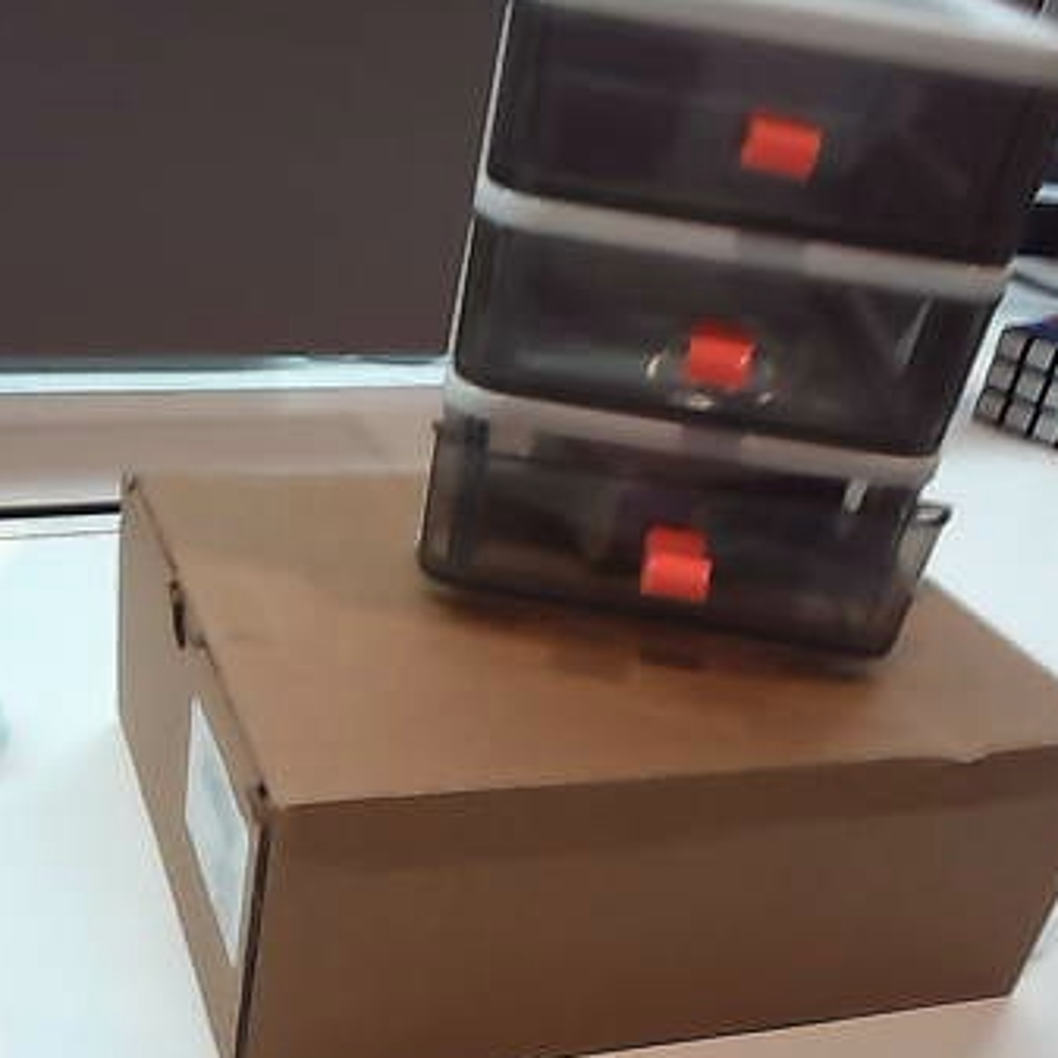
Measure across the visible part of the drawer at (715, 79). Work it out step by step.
True size: about 12.6 cm
Edges: (505, 47), (1057, 132)
Size in the image = sqrt((1057 - 505)^2 + (132 - 47)^2) = 559 px
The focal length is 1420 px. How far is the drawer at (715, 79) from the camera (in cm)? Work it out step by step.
Depth = focal length * true size / size in the image = 1420 * 12.6 / 559 = 32.0 cm
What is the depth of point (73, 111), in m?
0.646
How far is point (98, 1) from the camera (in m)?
0.624
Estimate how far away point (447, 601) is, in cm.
38.7
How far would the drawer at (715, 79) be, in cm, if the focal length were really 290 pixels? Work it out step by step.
Depth = focal length * true size / size in the image = 290 * 12.6 / 559 = 6.5 cm
